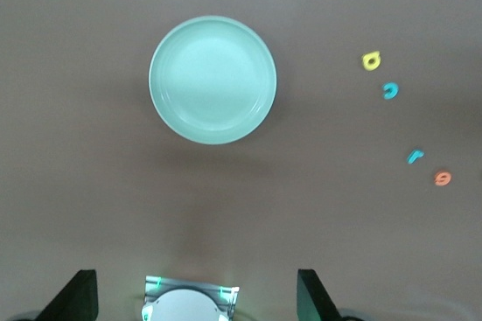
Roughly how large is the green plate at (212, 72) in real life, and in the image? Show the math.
True size ≈ 19.9 cm
Edges: (212, 16), (212, 143)
Apparent size = 143 − 16 = 127 px
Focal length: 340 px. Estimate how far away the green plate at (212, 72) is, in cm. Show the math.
Distance from the camera = focal length × true size ÷ apparent size = 340 × 19.9 ÷ 127 = 53.3 cm
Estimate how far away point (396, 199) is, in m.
0.623
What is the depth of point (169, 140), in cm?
59.1
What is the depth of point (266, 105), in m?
0.544
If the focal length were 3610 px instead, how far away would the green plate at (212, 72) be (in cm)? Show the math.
Distance from the camera = focal length × true size ÷ apparent size = 3610 × 19.9 ÷ 127 = 565.7 cm
